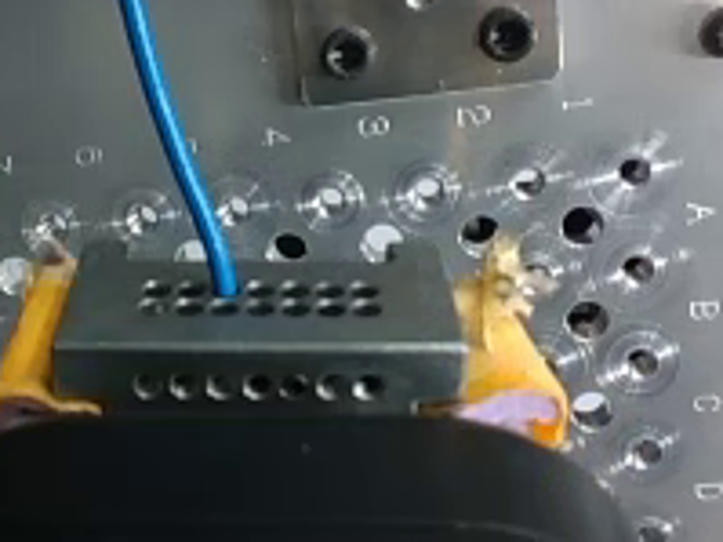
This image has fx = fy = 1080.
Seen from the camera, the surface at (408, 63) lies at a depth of 21.7 cm.
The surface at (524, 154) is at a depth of 22.6 cm.
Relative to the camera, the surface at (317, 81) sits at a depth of 21.9 cm.
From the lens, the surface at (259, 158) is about 22.8 cm away.
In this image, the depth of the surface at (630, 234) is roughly 23.0 cm.
